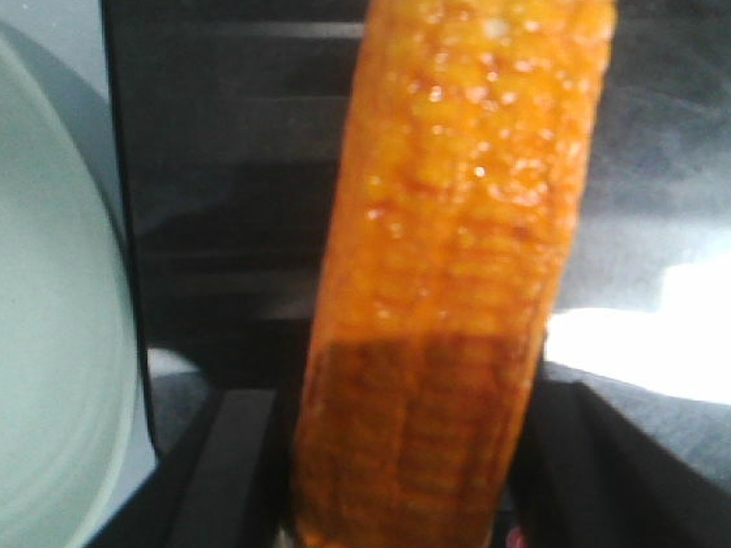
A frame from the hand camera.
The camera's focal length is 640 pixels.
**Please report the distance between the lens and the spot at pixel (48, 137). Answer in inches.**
approx. 6.3 in

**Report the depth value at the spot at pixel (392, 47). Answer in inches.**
approx. 3.6 in

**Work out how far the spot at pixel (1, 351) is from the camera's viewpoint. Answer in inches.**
approx. 7.2 in

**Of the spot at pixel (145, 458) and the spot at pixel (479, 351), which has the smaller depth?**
the spot at pixel (479, 351)

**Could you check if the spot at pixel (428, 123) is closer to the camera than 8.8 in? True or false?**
true

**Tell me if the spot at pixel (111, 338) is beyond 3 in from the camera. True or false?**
true

